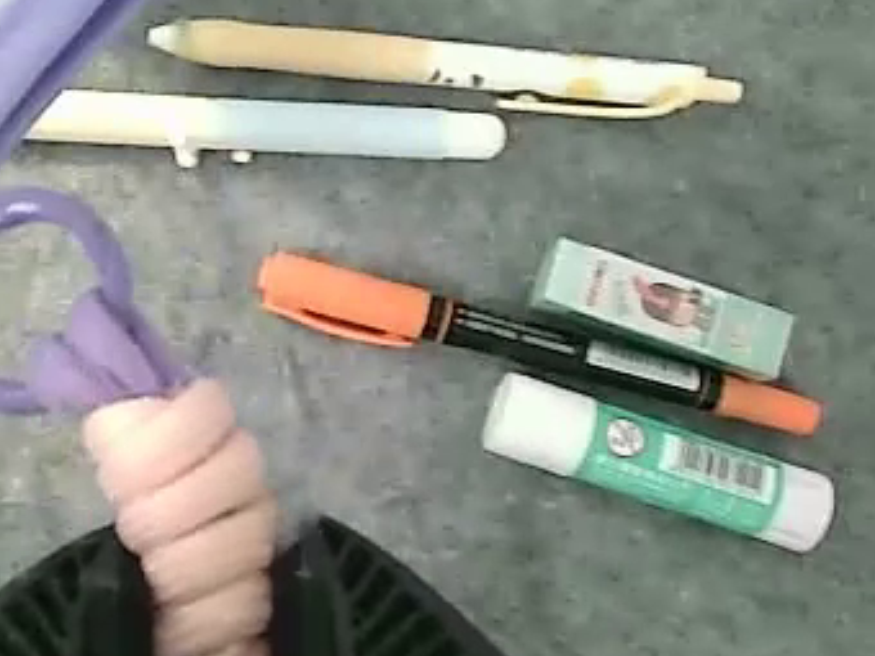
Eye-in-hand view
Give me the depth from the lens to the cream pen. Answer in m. 0.281
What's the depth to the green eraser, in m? 0.270
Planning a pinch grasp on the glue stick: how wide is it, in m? 0.019
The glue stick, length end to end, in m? 0.082
